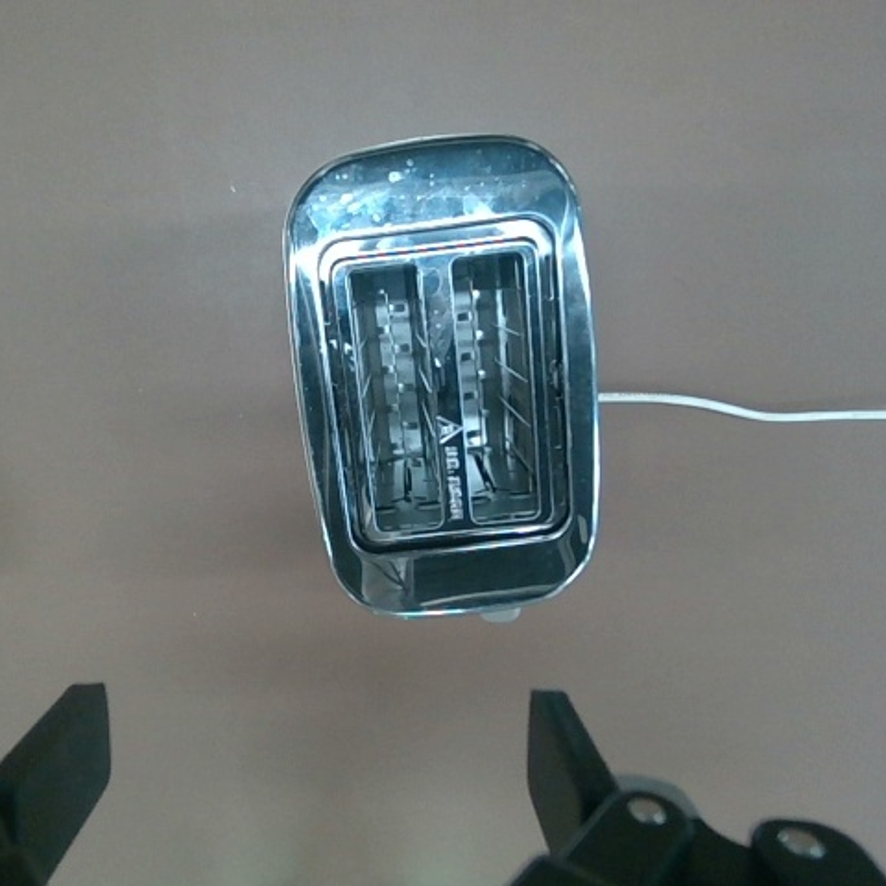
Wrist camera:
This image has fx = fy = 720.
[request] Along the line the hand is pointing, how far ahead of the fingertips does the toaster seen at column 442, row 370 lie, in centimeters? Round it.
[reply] 21 cm
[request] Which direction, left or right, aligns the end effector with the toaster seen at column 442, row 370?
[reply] right
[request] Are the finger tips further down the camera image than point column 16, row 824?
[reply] no
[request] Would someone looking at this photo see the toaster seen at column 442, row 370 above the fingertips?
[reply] yes
